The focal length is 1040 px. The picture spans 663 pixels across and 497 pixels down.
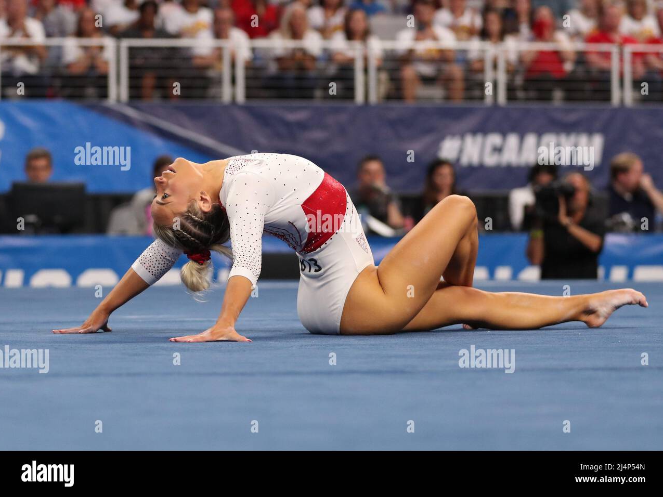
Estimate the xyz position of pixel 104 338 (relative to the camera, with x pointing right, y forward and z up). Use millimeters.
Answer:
(-1030, 4709, -409)

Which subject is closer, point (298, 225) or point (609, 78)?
point (298, 225)

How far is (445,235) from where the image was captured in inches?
182

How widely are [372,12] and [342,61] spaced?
2.01 m

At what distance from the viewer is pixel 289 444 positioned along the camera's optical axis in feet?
7.77

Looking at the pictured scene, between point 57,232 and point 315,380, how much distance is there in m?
7.00

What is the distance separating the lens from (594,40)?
40.5 feet

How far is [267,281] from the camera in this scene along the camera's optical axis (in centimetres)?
1045

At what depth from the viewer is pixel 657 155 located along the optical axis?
38.3ft

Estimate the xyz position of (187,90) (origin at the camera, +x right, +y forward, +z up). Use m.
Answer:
(-1.53, 11.03, 1.68)

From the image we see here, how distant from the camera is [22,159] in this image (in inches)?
413

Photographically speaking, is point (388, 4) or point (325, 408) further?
point (388, 4)

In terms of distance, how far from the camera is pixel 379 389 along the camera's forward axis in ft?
10.3

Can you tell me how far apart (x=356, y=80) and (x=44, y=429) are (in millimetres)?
8867

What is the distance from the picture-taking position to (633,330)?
513 centimetres

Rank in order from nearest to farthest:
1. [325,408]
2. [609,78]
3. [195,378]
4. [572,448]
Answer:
[572,448], [325,408], [195,378], [609,78]

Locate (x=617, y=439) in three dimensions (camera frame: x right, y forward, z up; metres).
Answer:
(0.66, 2.40, -0.44)

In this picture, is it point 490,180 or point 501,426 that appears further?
point 490,180

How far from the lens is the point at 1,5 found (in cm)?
1117

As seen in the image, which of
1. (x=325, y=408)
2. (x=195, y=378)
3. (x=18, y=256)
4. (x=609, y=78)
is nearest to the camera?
(x=325, y=408)

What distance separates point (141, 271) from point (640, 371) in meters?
2.33

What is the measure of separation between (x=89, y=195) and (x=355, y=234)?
6.48 meters
